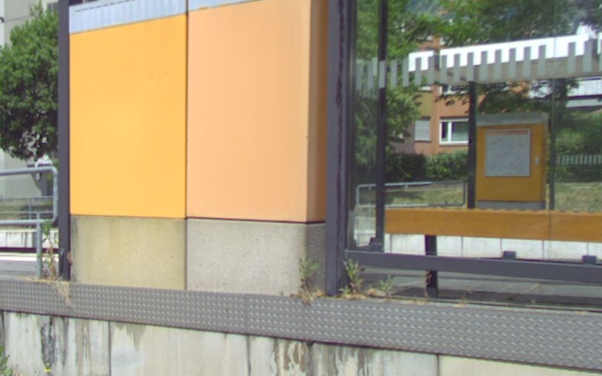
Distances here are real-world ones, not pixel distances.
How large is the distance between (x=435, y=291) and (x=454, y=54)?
1.30m

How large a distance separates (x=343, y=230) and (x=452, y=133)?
798mm

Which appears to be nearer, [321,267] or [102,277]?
[321,267]

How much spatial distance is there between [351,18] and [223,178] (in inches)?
48.0

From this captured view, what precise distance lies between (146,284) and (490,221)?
2.26 meters

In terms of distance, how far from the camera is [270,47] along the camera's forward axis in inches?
190

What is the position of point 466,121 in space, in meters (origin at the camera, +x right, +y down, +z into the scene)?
(0.86, -0.35, 4.42)

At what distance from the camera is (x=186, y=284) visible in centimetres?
510

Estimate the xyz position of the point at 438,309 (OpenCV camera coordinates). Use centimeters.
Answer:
(72, 64, 435)

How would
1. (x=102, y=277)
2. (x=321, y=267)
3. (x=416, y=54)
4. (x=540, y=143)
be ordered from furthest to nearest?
(x=540, y=143) → (x=102, y=277) → (x=321, y=267) → (x=416, y=54)

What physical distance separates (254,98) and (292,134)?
345 millimetres

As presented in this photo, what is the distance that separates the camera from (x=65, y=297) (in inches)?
224

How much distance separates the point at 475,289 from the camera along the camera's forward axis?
449cm

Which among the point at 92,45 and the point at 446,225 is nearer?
the point at 446,225

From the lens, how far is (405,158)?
4.58 m

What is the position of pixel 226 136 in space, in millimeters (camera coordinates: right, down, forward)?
(-474, -325, 4964)

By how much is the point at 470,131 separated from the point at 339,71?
84cm

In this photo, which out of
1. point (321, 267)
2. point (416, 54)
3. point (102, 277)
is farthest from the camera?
point (102, 277)

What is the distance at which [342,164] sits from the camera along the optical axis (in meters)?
5.11

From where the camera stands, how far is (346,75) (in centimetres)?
472

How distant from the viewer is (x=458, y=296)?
14.3 feet

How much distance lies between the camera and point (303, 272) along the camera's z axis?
4.70 m

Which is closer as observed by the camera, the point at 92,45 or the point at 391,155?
the point at 391,155
